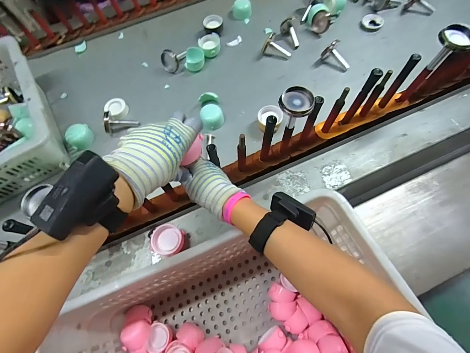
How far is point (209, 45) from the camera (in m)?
0.693
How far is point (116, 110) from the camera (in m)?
0.645
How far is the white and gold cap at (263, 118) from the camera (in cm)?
59.4
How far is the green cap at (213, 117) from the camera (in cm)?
61.3
